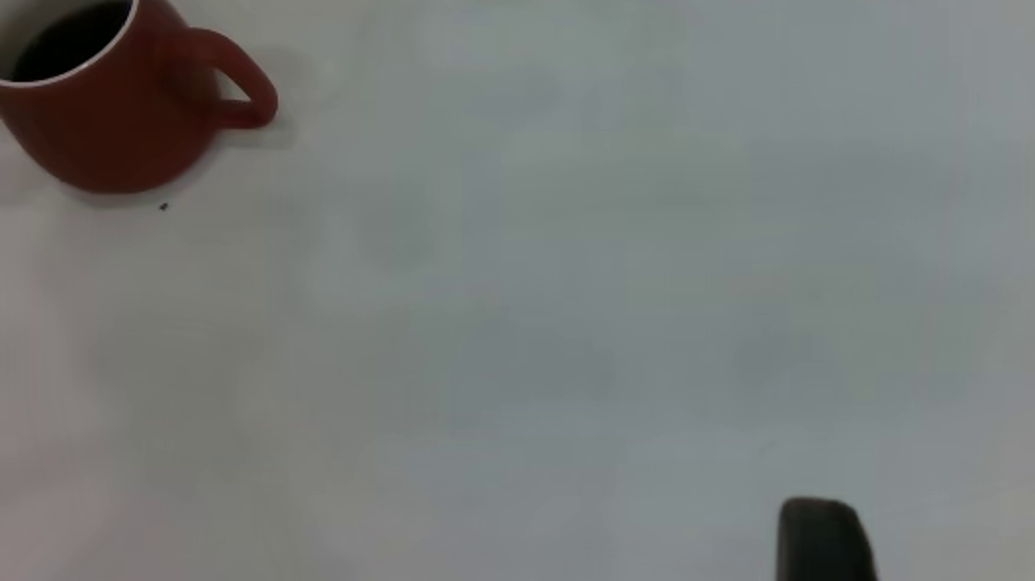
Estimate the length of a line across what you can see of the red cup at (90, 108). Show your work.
Real size ≈ 10.0 cm
Edge pixels: (44, 169), (169, 4)
Size in pixels = √((169 − 44)² + (169 − 4)²) = 207 px
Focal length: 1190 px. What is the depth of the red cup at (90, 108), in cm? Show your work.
Distance from the camera = focal length × real size / size in pixels = 1190 × 10.0 / 207 = 57.5 cm
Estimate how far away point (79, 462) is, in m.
0.518
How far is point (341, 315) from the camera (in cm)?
54.7
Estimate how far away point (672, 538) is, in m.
0.487
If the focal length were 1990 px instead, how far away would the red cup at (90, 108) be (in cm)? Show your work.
Distance from the camera = focal length × real size / size in pixels = 1990 × 10.0 / 207 = 96.1 cm
